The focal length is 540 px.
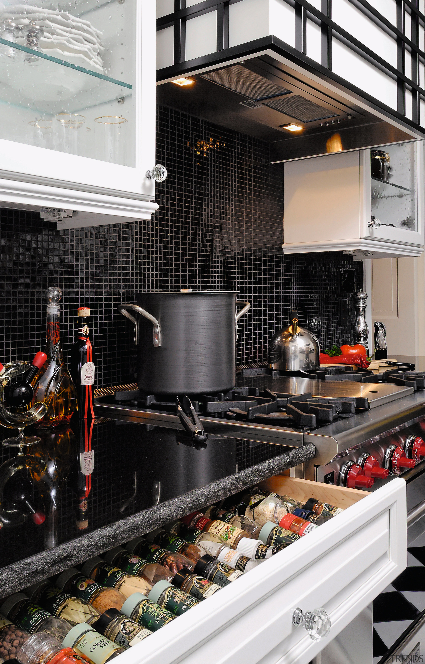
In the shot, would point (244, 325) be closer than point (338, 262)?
Yes

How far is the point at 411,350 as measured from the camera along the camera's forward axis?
3.44 metres

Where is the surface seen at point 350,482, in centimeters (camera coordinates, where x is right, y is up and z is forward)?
(31, -34, 120)

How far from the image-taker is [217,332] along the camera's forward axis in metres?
1.37

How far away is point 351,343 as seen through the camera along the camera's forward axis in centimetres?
293

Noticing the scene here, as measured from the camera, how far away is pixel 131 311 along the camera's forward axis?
154cm

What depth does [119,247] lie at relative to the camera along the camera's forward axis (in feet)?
5.27

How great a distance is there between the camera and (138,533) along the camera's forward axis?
73cm

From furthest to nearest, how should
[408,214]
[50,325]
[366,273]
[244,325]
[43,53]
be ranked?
[366,273] → [408,214] → [244,325] → [50,325] → [43,53]

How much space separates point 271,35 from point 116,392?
96 centimetres

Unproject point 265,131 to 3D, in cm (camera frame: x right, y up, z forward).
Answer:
(21, 79, 211)

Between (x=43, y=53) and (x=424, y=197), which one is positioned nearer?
(x=43, y=53)

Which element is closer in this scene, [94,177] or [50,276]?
[94,177]

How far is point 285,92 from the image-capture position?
1615mm

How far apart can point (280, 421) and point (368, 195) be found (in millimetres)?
1323

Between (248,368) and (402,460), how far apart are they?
0.75m

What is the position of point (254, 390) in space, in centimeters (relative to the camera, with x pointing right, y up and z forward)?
(12, -17, 153)

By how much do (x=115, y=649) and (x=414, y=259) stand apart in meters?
3.33

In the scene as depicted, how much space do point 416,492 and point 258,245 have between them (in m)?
1.15

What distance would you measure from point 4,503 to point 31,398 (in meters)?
0.37

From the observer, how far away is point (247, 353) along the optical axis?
2.13 metres

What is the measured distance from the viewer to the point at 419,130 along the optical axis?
6.54 ft

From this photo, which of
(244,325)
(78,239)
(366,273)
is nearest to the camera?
(78,239)
